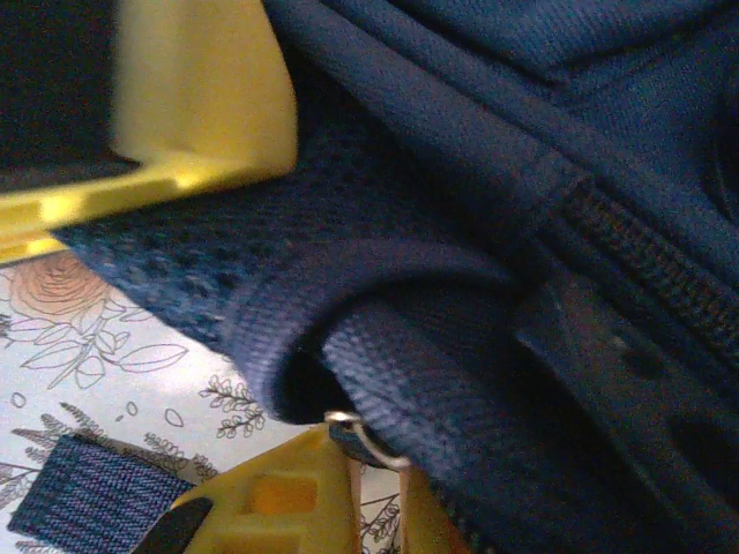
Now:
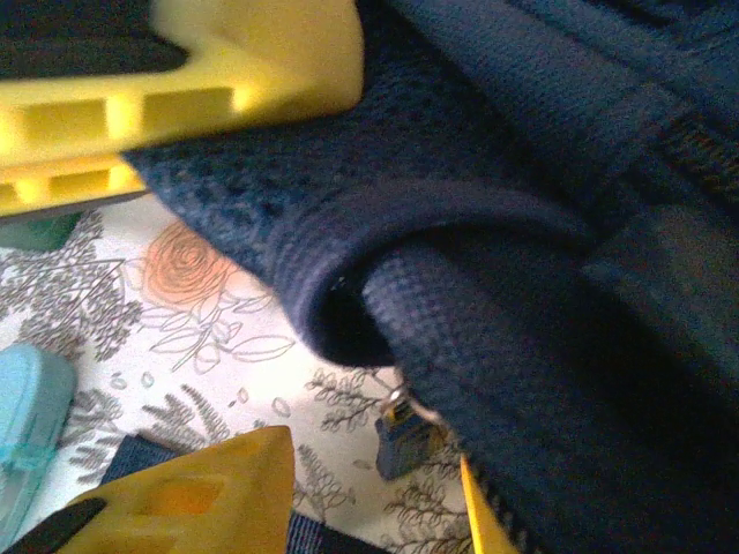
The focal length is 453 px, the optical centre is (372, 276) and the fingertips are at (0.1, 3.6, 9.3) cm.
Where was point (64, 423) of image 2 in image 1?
out of view
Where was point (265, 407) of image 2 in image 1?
[155, 420]
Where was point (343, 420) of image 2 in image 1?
[239, 426]
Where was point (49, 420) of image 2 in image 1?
out of view
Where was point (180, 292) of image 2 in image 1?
[58, 302]
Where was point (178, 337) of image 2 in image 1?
[56, 351]
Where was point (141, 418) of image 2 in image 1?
[11, 443]
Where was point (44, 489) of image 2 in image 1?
out of view
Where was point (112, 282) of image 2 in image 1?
out of view
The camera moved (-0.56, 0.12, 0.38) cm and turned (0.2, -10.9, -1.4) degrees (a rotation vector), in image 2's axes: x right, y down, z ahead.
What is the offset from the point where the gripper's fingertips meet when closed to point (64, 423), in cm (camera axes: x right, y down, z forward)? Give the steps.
Same point in image 1: out of view, so can't triangulate
Depth by eye ≈ 14.3 cm
Right of the camera ≈ -9.9 cm
Down from the camera ≈ 4.7 cm
From the fingertips = (right, down, depth) - fingertips = (-9.9, 4.7, 14.3) - (0.1, 3.6, 9.3) = (-10.0, 1.1, 5.0) cm
Between the fingers? no
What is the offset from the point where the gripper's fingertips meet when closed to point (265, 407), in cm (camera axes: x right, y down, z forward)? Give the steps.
Same point in image 1: (155, 420)
Lens distortion: small, but the shift is too small to rely on once the turn is undone
Depth by eye ≈ 13.4 cm
Right of the camera = (x - centre x) * depth / focal length = (265 - 372) * 13.4 / 453 = -3.2 cm
Down from the camera = (y - centre y) * depth / focal length = (407 - 276) * 13.4 / 453 = 3.9 cm
From the fingertips = (right, down, depth) - fingertips = (-3.2, 3.9, 13.4) - (0.1, 3.6, 9.3) = (-3.3, 0.3, 4.1) cm
Between the fingers? no
